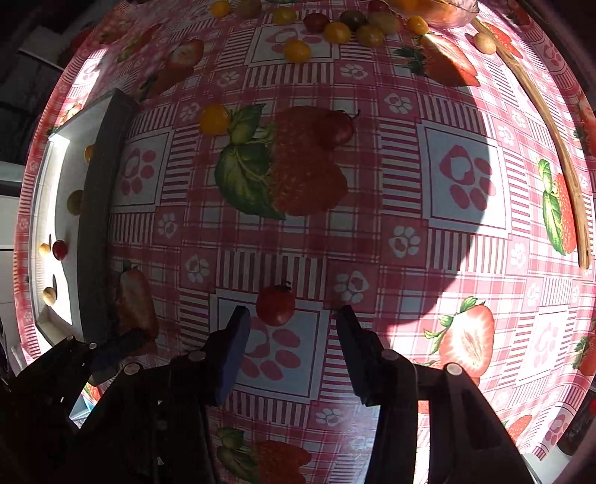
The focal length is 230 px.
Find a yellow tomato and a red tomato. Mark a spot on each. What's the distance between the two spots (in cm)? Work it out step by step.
Yellow tomato: pixel (214, 121), depth ≈ 12.3 cm
Red tomato: pixel (276, 303), depth ≈ 11.6 cm
Gap in the image plane ≈ 11.7 cm
Depth gap = 12.3 − 11.6 = 0.7 cm
Straight-line distance = √(gap in the image plane² + depth gap²) = √(11.7² + 0.7²) = 11.7 cm
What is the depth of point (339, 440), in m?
0.12
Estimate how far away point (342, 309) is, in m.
0.12
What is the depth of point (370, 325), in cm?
12.2
